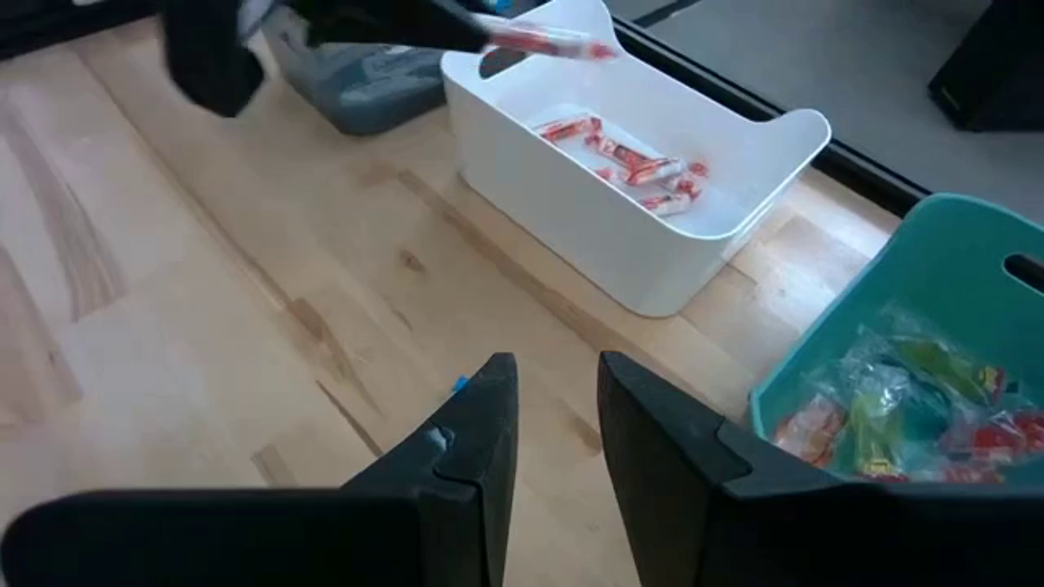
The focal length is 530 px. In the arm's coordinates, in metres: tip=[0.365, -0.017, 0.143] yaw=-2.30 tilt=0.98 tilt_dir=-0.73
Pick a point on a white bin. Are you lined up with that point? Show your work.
White bin: at (650, 258)
Where the gripper would land if it went straight down: (538, 535)
Offset right in the image ≈ 0.054 m
Offset up in the image ≈ 0.117 m
Image right, in the arm's axes = (cos(yaw), sin(yaw)) = (cos(-2.30), sin(-2.30)) = (-0.666, -0.746)
Image up, in the arm's axes = (-sin(yaw), cos(yaw)) = (0.746, -0.666)
Move = offset right · image right + offset up · image up = 0.054 · (-0.666, -0.746) + 0.117 · (0.746, -0.666) = (0.051, -0.118) m
New position = tip + move = (0.365, -0.017) + (0.051, -0.118) = (0.416, -0.135) m
Distance to move = √(0.051² + (-0.118)²) = 0.129 m
Lined up (within 0.02 m)? 0.129 ≥ 0.02, so no
